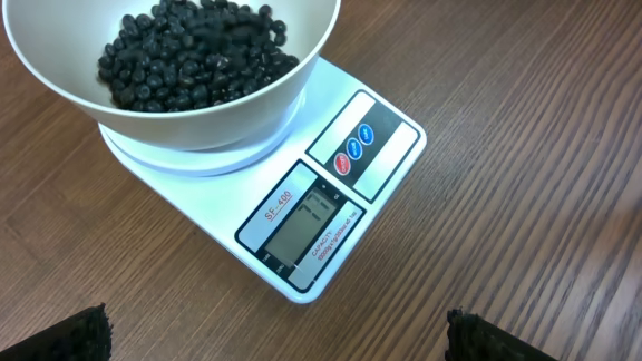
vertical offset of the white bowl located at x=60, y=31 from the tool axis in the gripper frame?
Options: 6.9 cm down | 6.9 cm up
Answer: 6.9 cm up
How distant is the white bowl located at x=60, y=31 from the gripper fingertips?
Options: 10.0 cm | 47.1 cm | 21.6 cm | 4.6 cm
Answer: 21.6 cm
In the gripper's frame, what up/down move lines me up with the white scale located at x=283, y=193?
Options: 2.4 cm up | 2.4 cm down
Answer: 2.4 cm down
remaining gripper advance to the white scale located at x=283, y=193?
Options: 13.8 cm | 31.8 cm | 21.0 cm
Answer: 13.8 cm
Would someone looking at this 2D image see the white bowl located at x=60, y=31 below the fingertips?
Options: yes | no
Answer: no
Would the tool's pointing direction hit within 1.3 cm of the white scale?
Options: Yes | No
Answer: No
